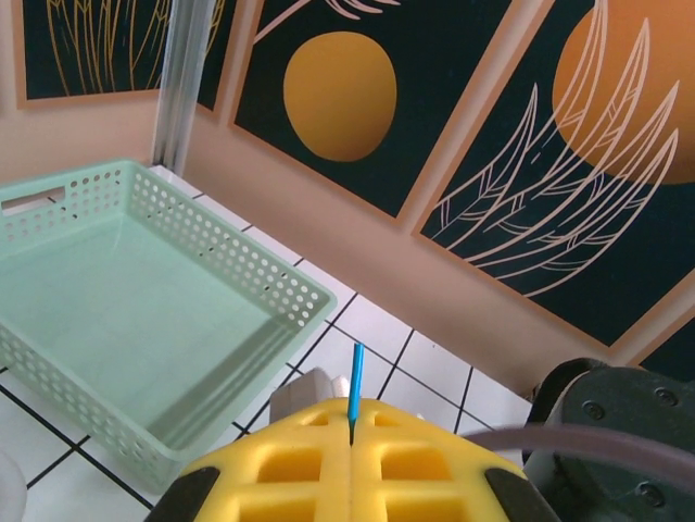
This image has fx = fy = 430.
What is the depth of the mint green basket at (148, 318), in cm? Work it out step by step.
Actual span: about 26.3 cm
Edges: (45, 396), (200, 207)
Span in the image = sqrt((200 - 45)^2 + (396 - 207)^2) = 244 px
Depth = focal length * actual span / span in the image = 430 * 26.3 / 244 = 46.3 cm
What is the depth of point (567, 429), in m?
0.137
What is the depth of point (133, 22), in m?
0.574
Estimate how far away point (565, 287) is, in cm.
58.7
